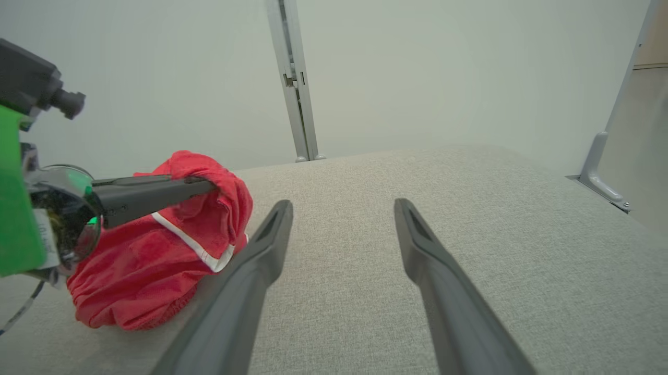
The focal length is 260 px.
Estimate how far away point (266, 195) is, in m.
0.400
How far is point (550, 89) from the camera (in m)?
0.775
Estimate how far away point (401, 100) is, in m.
0.792
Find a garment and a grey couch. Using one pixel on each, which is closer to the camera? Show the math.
Garment: at (133, 282), depth ≈ 21.0 cm
Grey couch: at (560, 258), depth ≈ 24.7 cm
Comparison: 21.0 < 24.7
Closer to the camera: garment
